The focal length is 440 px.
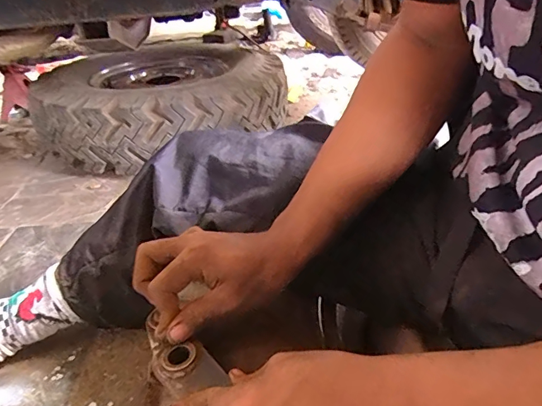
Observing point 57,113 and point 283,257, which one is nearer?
point 283,257

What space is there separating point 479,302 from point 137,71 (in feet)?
4.356

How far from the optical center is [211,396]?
0.955 ft

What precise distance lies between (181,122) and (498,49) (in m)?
0.894

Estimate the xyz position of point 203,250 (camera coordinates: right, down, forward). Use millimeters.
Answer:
(-58, 40, 370)

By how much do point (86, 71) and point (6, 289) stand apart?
0.805m

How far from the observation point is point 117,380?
610mm

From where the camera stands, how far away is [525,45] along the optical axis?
22.8 centimetres

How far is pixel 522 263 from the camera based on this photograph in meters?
0.303

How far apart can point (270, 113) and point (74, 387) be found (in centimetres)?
84.7

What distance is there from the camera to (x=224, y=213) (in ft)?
1.612

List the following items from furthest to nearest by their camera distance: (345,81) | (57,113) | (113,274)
(345,81) > (57,113) > (113,274)

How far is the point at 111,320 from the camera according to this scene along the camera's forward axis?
612 mm

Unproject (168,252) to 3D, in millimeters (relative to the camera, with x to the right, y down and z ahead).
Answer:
(-93, 45, 392)

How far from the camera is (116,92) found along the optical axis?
1.104 metres

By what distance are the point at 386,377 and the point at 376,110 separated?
23.1 cm

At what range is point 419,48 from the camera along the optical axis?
0.384 metres

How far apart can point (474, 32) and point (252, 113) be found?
0.926m

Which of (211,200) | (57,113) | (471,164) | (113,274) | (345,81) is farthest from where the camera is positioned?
(345,81)

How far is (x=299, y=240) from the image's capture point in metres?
0.384

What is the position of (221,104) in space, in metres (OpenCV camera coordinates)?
(-0.128, -0.253, 1.119)

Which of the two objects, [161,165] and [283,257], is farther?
[161,165]
